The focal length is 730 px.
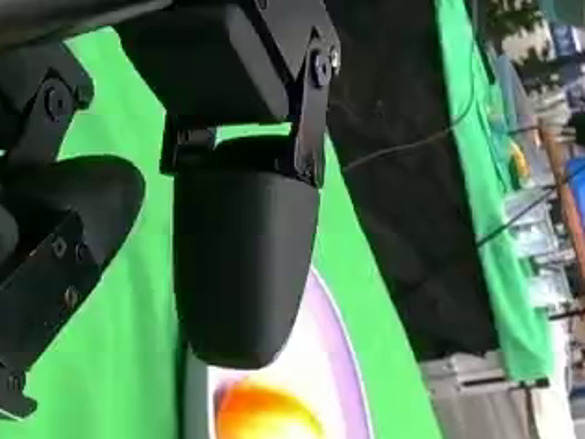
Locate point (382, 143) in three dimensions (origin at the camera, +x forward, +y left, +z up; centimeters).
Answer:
(107.4, -12.9, 11.2)

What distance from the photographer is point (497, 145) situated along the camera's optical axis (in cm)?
120.2

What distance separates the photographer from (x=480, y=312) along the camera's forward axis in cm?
115.7

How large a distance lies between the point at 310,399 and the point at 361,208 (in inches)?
28.04

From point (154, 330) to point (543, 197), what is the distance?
2.982ft

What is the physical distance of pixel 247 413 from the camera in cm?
31.7

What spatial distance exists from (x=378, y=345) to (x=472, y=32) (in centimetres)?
73.9

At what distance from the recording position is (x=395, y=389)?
0.638 m

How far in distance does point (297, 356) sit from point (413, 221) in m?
0.715

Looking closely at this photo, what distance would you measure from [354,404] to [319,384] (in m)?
0.029

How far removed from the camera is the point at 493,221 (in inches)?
43.23

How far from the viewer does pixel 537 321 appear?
117.8 centimetres

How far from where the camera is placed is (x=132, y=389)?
0.910 feet

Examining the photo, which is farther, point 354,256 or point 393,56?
point 393,56

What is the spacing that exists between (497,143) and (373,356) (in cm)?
70.2

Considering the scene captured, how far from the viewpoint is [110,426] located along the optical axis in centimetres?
25.9

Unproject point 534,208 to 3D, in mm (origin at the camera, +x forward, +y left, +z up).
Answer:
(1105, -353, 18)

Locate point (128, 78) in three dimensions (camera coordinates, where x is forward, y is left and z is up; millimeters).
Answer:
(330, 76, 65)

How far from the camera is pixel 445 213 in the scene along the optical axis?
3.617 ft
